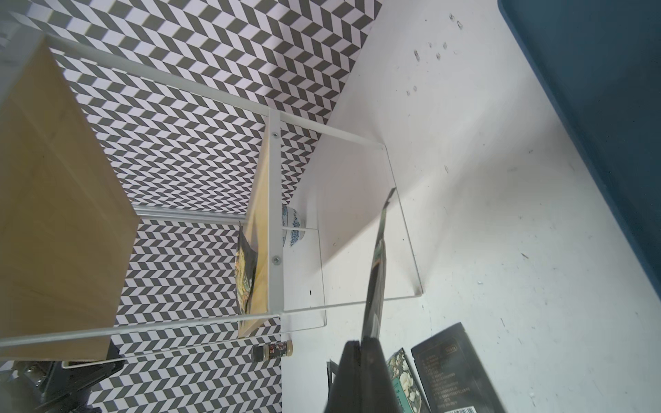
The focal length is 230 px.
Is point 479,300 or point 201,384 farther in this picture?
point 201,384

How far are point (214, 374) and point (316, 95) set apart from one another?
797mm

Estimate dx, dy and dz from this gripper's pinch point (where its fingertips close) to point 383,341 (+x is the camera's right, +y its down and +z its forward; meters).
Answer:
(0.043, 0.100, 0.201)

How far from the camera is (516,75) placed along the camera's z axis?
184 millimetres

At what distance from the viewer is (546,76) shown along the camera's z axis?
0.527 feet

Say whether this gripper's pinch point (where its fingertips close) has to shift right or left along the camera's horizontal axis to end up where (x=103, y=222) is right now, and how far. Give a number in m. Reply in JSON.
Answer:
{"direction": "left", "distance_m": 0.300}

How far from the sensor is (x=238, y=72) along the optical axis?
45.5 cm

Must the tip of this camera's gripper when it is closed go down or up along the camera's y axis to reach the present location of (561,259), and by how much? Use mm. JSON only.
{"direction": "up", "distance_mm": 24}

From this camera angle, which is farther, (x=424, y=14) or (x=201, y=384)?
(x=201, y=384)

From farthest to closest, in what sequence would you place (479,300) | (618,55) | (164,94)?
(164,94) → (479,300) → (618,55)

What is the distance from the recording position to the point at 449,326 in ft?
0.71

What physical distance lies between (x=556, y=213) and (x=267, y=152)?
0.24 metres

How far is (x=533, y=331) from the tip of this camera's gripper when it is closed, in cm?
14.3

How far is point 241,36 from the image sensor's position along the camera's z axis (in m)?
0.41

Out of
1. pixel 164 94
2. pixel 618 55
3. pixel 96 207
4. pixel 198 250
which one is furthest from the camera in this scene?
pixel 198 250

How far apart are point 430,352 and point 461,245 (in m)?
0.11

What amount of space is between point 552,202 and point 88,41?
66.2 cm

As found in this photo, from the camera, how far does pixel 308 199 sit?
1.884 ft

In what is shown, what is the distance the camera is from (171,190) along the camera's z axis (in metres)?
0.74

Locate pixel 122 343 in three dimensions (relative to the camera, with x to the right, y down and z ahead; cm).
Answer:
(-62.1, 33.1, 63.8)

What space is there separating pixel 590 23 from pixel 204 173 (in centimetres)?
80.0

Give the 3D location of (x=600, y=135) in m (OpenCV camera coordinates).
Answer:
(0.151, -0.045, 0.136)

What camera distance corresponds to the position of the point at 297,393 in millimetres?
550

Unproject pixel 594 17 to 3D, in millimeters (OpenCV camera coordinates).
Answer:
(156, -117, 145)

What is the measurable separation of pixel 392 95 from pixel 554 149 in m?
0.21

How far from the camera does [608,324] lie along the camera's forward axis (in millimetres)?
130
